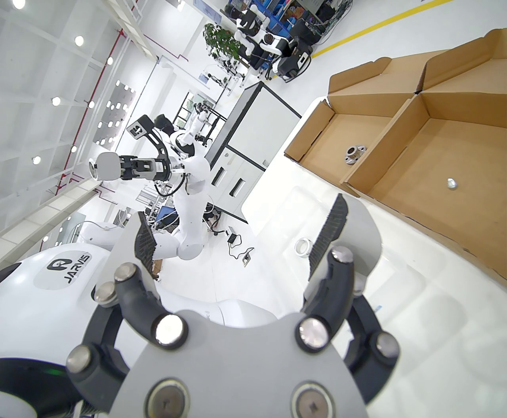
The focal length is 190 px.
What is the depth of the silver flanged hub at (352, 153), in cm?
46.3
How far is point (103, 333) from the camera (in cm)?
6.5
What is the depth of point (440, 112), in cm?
31.9
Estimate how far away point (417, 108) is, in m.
0.34
